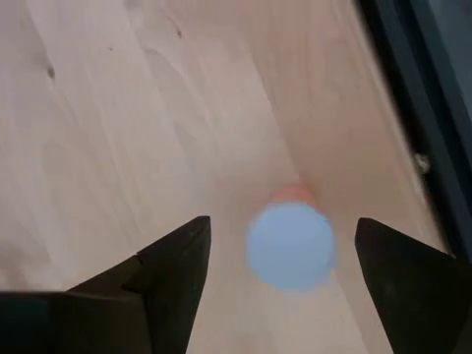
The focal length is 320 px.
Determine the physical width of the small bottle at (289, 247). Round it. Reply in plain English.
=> 1 inch, roughly.
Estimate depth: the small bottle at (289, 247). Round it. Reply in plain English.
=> It's roughly 3 inches from the lens.
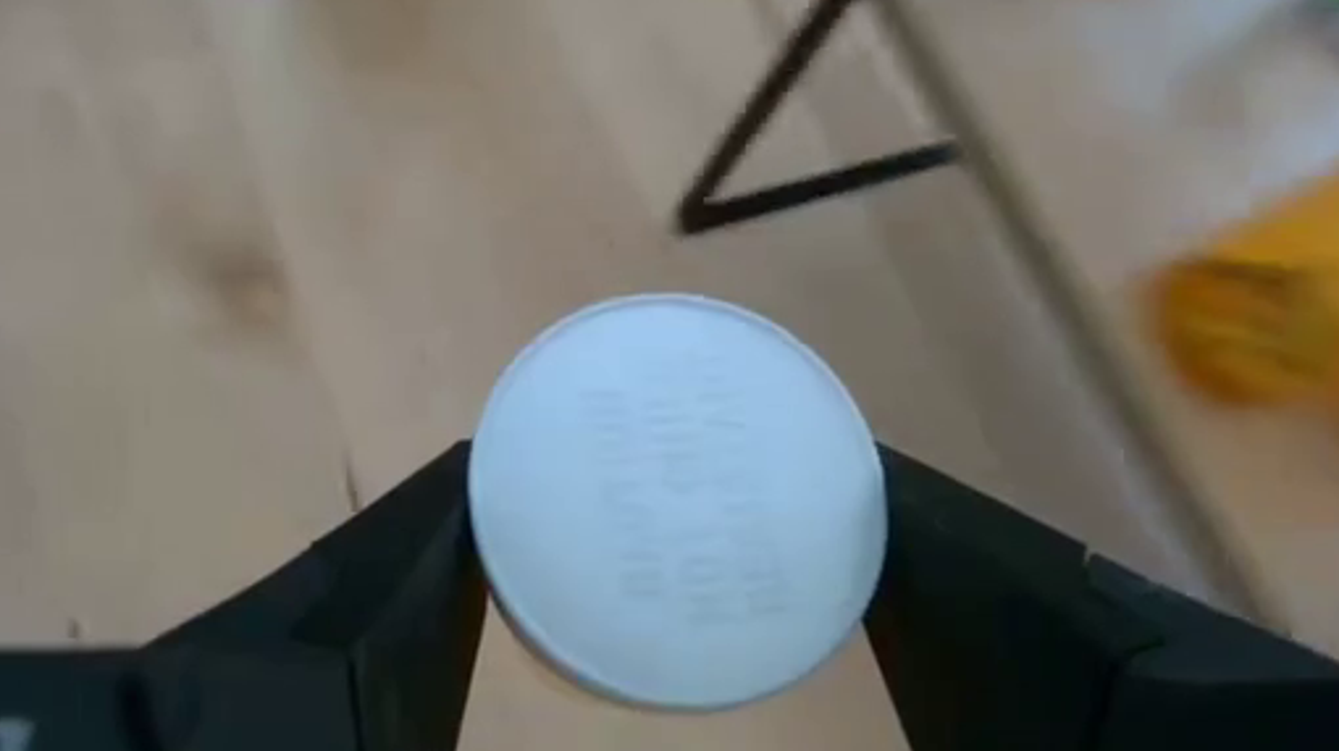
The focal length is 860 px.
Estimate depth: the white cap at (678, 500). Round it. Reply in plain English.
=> It's roughly 4 inches from the lens.
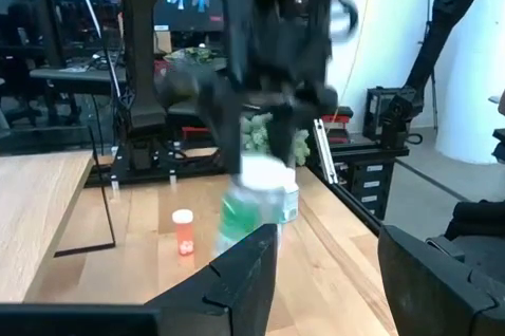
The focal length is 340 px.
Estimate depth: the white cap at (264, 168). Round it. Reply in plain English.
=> It's roughly 13 inches from the lens.
